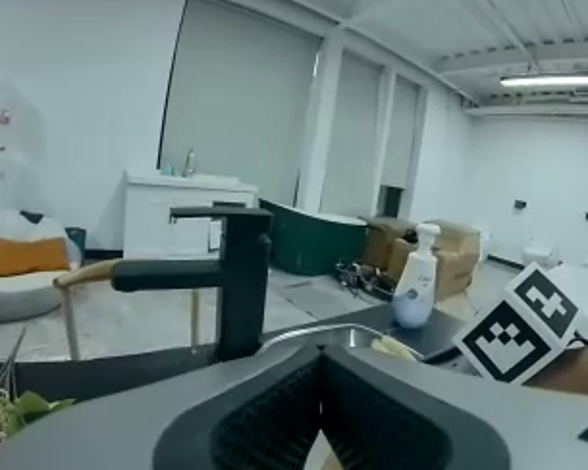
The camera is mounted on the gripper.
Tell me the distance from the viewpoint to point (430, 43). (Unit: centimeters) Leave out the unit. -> 298.0
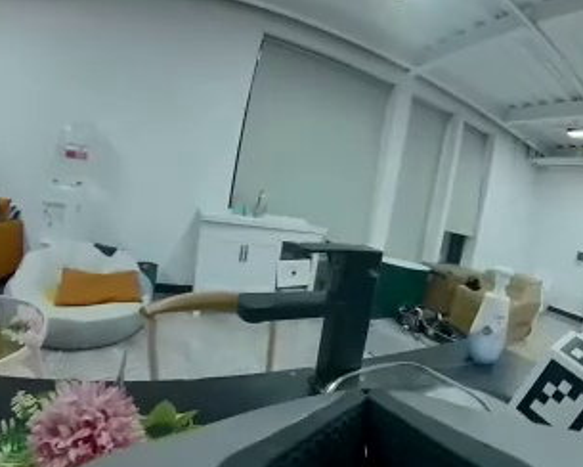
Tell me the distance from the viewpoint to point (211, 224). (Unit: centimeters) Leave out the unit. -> 215.9
